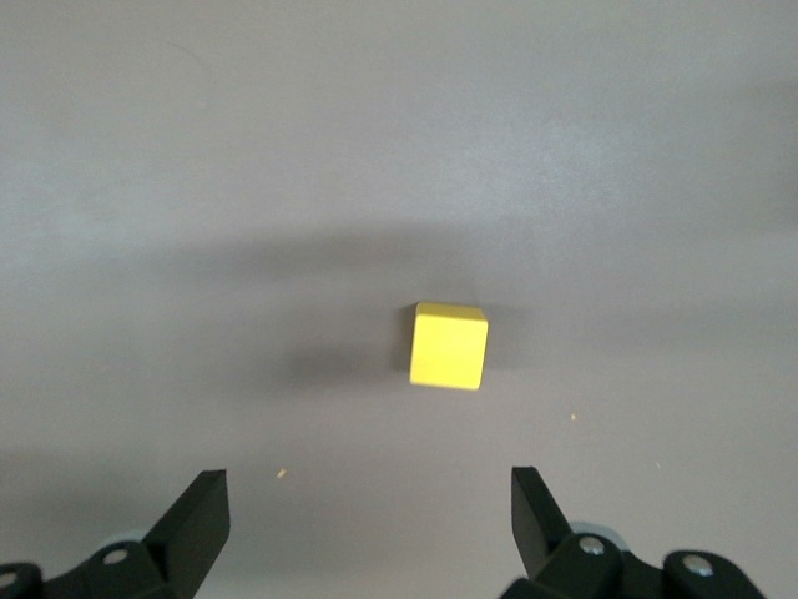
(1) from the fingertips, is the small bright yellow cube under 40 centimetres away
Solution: Yes.
